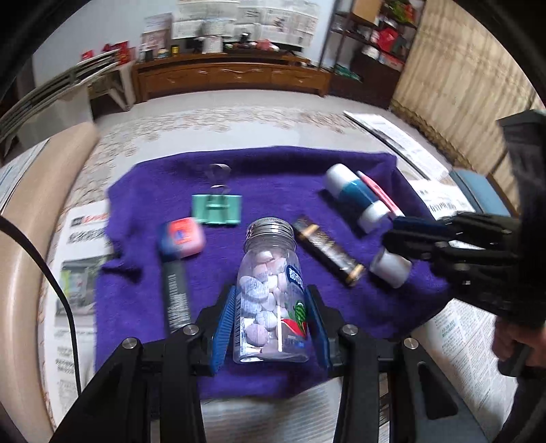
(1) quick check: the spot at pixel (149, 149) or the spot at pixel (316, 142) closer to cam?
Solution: spot at pixel (149, 149)
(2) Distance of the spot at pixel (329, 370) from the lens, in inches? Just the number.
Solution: 2.5
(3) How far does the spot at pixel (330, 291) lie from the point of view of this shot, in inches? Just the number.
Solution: 6.6
